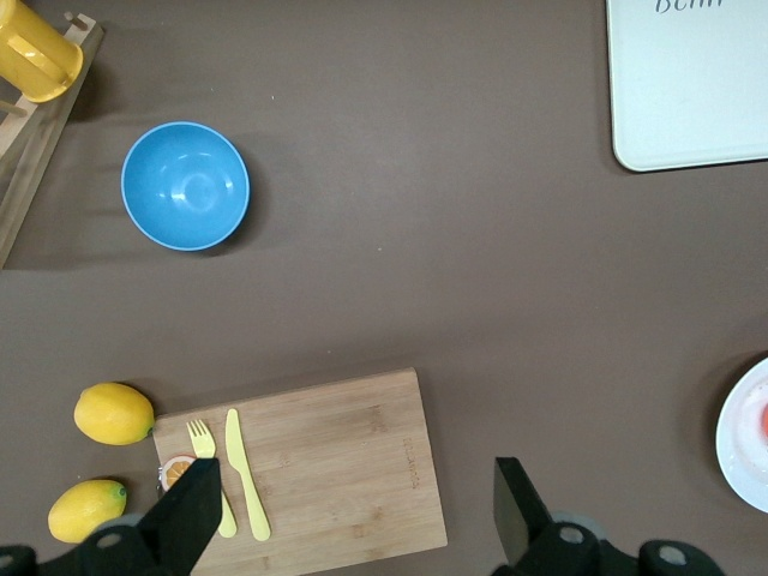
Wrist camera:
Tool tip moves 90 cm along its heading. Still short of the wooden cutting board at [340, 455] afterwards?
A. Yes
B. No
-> B
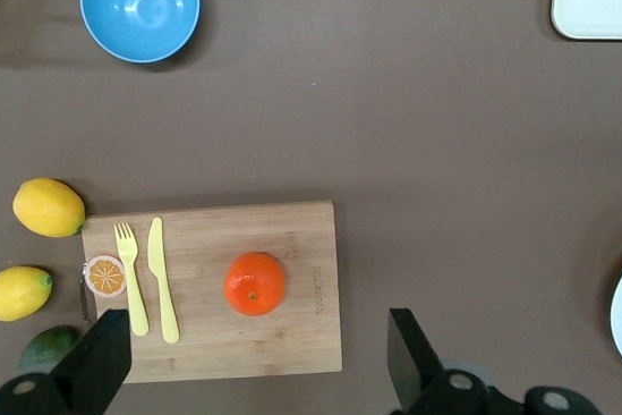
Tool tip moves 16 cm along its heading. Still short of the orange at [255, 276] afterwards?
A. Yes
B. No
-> A
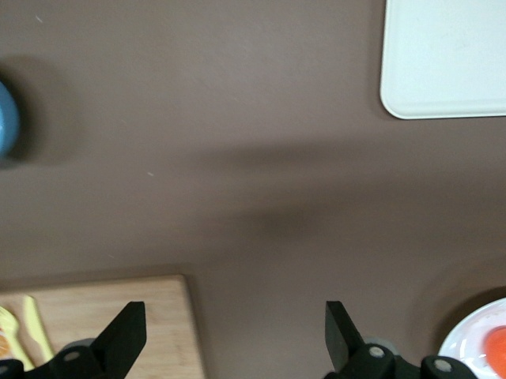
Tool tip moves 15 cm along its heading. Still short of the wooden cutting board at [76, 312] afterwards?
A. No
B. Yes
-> B
